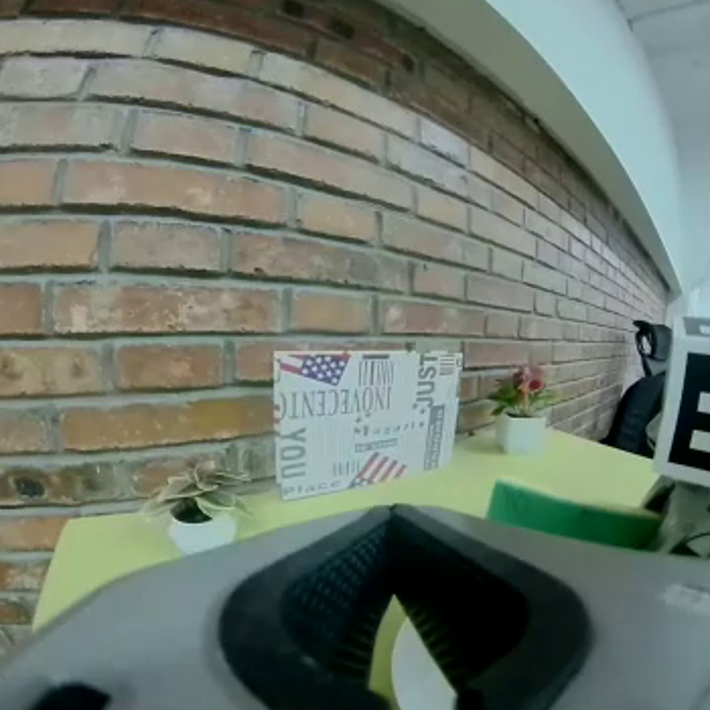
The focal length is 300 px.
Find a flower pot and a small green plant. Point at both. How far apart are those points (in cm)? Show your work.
Flower pot: at (214, 532), depth ≈ 21.7 cm
Small green plant: at (520, 396), depth ≈ 47.0 cm
Gap across the image ≈ 37.4 cm
Depth gap = 47.0 - 21.7 = 25.3 cm
Total distance = √(gap across the image² + depth gap²) = √(37.4² + 25.3²) = 45.2 cm
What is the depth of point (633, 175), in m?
0.677
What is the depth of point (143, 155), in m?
0.221
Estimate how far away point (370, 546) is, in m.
0.090
